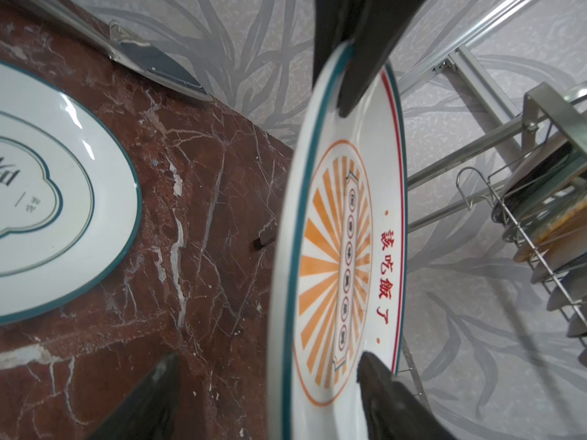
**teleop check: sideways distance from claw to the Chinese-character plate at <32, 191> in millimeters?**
Left: 185 millimeters.

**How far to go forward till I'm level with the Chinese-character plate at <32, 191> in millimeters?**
Approximately 128 millimeters.

